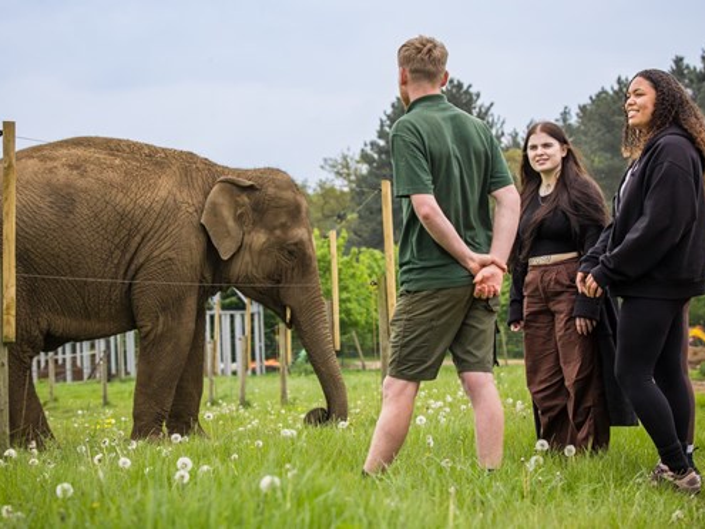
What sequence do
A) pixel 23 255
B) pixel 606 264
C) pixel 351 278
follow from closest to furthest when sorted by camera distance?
pixel 606 264 → pixel 23 255 → pixel 351 278

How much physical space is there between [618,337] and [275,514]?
2.96 m

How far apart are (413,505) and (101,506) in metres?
1.14

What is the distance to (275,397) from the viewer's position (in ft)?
65.8

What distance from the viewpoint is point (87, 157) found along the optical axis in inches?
386

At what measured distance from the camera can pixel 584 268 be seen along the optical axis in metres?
6.35

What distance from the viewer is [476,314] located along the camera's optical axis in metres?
5.32

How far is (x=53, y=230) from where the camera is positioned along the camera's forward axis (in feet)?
31.1

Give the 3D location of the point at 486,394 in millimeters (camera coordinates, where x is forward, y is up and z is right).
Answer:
(5246, -633, 654)

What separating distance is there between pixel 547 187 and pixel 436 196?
1993 millimetres

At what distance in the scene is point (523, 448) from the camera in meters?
7.02

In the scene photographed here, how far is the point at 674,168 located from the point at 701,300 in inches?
1883

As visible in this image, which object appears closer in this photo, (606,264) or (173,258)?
(606,264)

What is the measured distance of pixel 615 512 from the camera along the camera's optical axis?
4643 mm

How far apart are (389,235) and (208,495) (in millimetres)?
7389

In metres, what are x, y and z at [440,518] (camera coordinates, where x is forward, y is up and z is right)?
(3.92, -0.92, 0.32)

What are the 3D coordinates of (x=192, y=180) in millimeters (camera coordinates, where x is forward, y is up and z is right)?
(10156, 790, -1499)

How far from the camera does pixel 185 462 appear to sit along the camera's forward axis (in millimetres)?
4467

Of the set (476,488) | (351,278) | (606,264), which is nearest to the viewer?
(476,488)

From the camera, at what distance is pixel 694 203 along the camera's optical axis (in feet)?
19.0

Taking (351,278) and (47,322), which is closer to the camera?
(47,322)

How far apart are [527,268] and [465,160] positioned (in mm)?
1914

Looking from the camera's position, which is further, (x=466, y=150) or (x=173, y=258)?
(x=173, y=258)
